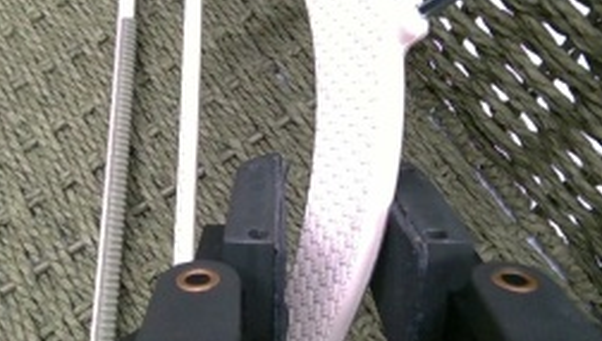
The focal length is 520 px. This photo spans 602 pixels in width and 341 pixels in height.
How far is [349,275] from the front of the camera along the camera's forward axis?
81 millimetres

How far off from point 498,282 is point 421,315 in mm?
12

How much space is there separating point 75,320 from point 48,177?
0.177ft

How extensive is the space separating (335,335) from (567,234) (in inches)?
4.45

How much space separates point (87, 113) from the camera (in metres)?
0.196

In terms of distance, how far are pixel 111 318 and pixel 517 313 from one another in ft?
0.458

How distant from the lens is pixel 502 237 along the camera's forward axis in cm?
17.7

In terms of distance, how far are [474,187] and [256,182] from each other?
11.3 centimetres

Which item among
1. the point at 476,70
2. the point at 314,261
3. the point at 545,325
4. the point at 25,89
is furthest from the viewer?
the point at 25,89

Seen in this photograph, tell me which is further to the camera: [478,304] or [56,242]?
[56,242]

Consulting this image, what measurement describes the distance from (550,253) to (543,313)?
12.0cm

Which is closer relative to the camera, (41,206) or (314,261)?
(314,261)

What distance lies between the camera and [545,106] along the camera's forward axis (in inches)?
5.49

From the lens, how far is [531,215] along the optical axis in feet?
0.573

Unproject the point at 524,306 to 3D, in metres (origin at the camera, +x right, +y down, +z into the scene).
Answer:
(0.028, 0.017, 0.067)

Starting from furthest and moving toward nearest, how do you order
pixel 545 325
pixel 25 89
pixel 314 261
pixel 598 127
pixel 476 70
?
pixel 25 89, pixel 476 70, pixel 598 127, pixel 314 261, pixel 545 325

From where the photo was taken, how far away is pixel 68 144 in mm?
191

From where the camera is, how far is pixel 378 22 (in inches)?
3.14

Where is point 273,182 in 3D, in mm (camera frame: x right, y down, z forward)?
(-5, 2, 92)

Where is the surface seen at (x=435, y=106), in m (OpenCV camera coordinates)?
(0.048, -0.023, 0.190)

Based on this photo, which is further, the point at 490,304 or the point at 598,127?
the point at 598,127

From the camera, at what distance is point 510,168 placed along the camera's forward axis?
0.171 m

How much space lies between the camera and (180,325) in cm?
6.1
